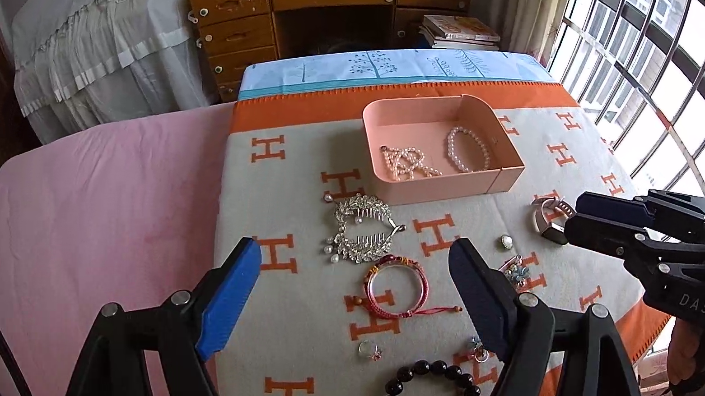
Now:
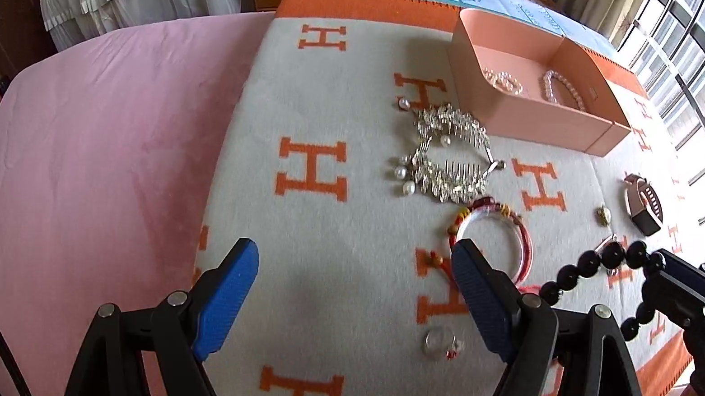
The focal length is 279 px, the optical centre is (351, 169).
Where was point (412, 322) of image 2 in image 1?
[348, 340]
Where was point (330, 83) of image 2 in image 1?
[277, 190]
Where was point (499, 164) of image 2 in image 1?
[400, 228]
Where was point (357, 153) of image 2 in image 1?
[300, 240]
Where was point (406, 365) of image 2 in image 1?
[350, 366]
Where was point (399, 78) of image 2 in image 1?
[325, 175]
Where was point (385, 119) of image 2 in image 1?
[317, 212]
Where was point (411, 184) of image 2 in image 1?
[335, 255]
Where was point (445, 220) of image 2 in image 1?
[361, 274]
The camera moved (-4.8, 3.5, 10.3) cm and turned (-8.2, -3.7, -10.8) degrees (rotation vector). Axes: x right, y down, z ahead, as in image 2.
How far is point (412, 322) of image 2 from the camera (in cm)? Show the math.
Same point in image 1: (348, 340)
Lens distortion: too large to triangulate
Depth by eye ≈ 13.7 cm
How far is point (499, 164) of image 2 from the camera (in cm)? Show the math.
Same point in image 1: (400, 228)
Lens distortion: too large to triangulate
Depth by eye ≈ 18.6 cm
